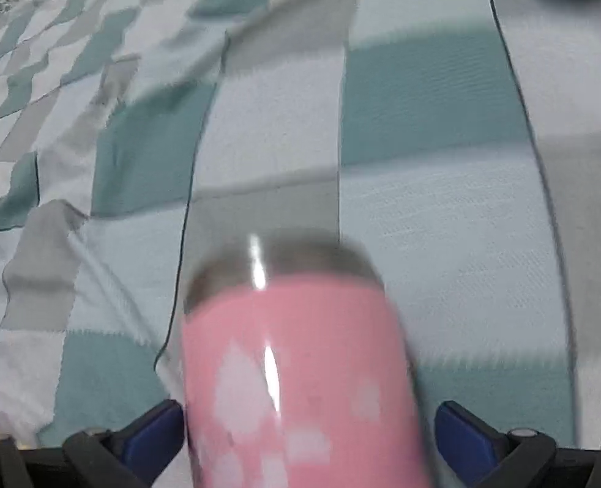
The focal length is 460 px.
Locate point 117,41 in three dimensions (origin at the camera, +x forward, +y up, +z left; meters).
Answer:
(0.446, 0.230, 0.203)

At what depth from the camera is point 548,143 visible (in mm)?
191

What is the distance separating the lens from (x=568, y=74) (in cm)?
20.3

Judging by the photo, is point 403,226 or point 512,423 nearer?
point 512,423

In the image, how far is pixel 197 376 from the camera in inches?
4.77

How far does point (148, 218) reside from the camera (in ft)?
0.93

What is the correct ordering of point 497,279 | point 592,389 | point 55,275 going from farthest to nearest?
1. point 55,275
2. point 497,279
3. point 592,389

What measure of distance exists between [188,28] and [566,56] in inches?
11.66

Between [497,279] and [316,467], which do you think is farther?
[497,279]

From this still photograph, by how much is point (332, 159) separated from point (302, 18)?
0.15 meters

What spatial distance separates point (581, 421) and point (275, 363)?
0.12 metres

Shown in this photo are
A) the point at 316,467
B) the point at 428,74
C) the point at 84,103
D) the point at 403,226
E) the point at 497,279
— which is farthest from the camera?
the point at 84,103

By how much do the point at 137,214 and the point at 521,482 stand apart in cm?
27.3

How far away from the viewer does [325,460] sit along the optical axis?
99 millimetres

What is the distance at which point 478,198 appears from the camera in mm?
195

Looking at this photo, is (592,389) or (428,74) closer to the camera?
(592,389)

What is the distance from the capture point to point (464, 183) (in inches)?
7.94

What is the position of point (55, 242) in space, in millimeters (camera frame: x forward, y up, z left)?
(301, 5, 179)

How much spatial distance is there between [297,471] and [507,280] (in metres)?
0.12

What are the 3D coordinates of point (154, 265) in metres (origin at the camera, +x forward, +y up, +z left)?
(0.263, -0.011, 0.087)

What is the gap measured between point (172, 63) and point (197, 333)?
0.28 meters

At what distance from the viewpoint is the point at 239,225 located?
24.7 cm

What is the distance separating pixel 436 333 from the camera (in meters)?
0.18
